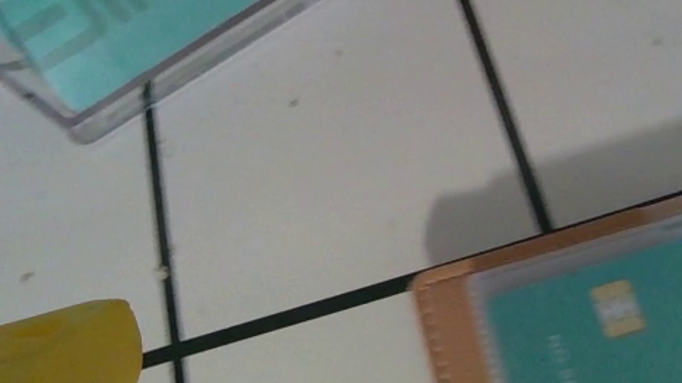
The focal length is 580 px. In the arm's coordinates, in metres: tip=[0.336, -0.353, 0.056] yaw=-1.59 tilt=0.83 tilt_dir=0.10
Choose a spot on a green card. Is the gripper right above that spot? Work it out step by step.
Green card: pixel (606, 366)
Where the gripper would land: (445, 332)
Error right in the image ≈ 0.035 m
Error up in the image ≈ -0.007 m
Image right, in the arm's axes = (cos(yaw), sin(yaw)) = (cos(-1.59), sin(-1.59)) = (-0.019, -1.000)
Image up, in the arm's axes = (-sin(yaw), cos(yaw)) = (1.000, -0.019)
Move = error right × image right + error up × image up = 0.035 × (-0.019, -1.000) + (-0.007) × (1.000, -0.019) = (-0.008, -0.035) m
New position = tip + move = (0.336, -0.353) + (-0.008, -0.035) = (0.328, -0.388) m
Length of the move = √((-0.008)² + (-0.035)²) = 0.036 m
Lined up (within 0.02 m)? 0.036 ≥ 0.02, so no
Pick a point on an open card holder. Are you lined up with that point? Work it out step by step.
Open card holder: pixel (453, 351)
Where the gripper would land: (445, 332)
Error right in the image ≈ 0.002 m
Error up in the image ≈ -0.004 m
Image right, in the arm's axes = (cos(yaw), sin(yaw)) = (cos(-1.59), sin(-1.59)) = (-0.019, -1.000)
Image up, in the arm's axes = (-sin(yaw), cos(yaw)) = (1.000, -0.019)
Move = error right × image right + error up × image up = 0.002 × (-0.019, -1.000) + (-0.004) × (1.000, -0.019) = (-0.004, -0.002) m
New position = tip + move = (0.336, -0.353) + (-0.004, -0.002) = (0.332, -0.355) m
Length of the move = √((-0.004)² + (-0.002)²) = 0.004 m
Lined up (within 0.02 m)? 0.004 < 0.02, so yes
